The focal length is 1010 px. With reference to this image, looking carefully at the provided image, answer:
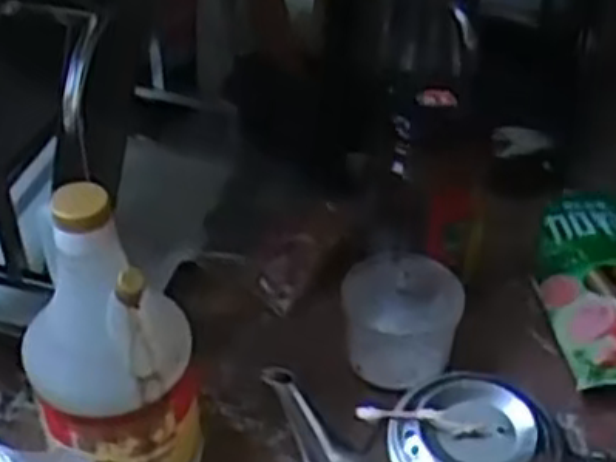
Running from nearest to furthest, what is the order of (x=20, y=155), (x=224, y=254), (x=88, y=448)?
1. (x=88, y=448)
2. (x=224, y=254)
3. (x=20, y=155)

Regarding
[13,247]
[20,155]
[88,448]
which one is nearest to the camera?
[88,448]

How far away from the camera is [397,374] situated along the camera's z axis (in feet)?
2.199

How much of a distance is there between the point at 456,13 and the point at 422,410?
434mm

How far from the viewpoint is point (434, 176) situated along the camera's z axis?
2.191ft

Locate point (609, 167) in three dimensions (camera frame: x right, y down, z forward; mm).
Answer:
(258, -54, 852)

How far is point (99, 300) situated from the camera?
1.651 ft

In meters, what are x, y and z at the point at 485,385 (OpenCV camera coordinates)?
(0.089, 0.077, 0.495)

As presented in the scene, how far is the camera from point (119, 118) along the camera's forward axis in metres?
0.828

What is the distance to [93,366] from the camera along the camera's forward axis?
52.0cm

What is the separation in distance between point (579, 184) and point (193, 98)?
325 mm

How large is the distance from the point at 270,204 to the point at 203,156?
0.073 metres

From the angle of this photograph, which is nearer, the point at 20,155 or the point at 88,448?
the point at 88,448

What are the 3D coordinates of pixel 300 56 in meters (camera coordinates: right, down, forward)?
(-0.005, -0.138, 0.815)

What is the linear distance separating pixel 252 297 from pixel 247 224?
2.58 inches

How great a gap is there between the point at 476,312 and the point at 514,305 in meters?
0.031

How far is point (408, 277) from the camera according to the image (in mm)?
668

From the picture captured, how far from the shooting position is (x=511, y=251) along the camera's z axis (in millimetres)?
780

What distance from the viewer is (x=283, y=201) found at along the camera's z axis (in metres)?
0.810

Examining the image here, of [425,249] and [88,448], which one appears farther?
[425,249]

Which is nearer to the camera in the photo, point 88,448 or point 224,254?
point 88,448

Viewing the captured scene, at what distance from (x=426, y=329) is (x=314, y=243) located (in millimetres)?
139

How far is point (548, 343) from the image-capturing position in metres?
0.719
